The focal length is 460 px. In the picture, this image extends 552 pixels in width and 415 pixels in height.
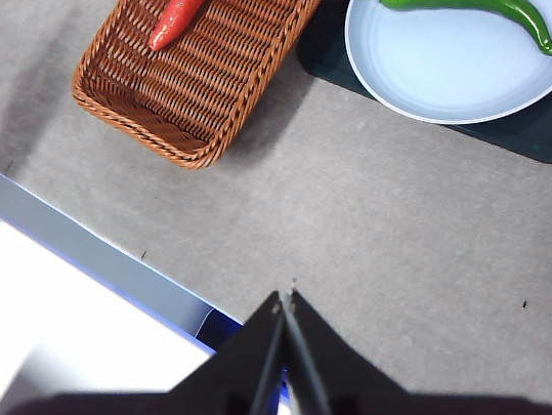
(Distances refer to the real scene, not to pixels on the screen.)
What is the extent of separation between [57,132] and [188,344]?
29.6 cm

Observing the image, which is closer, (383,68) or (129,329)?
(383,68)

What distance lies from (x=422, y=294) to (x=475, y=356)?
0.195 ft

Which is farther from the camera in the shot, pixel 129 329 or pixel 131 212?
pixel 131 212

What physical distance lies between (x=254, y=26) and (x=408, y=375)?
35.8 cm

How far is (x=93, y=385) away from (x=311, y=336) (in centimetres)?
41.8

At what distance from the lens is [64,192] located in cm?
51.9

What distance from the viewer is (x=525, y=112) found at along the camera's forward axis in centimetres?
37.7

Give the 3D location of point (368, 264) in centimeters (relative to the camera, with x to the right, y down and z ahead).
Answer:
(7.9, 4.9, 39.5)

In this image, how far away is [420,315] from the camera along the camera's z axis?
372 millimetres

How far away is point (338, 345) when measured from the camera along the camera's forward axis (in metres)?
0.095

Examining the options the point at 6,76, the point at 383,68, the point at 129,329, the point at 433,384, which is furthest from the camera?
the point at 6,76

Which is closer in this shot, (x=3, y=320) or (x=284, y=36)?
(x=284, y=36)

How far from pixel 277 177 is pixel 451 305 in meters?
0.191

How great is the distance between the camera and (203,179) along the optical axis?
0.466 metres

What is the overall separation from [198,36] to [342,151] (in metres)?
0.202

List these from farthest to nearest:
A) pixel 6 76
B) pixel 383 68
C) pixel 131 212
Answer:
pixel 6 76, pixel 131 212, pixel 383 68

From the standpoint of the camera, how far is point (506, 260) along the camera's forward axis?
1.183 ft

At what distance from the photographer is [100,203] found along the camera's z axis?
50.0 cm

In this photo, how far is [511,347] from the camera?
0.347 m

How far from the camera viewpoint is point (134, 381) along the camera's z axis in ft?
1.432

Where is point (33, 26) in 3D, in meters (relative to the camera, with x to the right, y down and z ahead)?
(-0.306, -0.229, 0.595)

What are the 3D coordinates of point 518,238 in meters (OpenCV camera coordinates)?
(0.191, 0.024, 0.361)
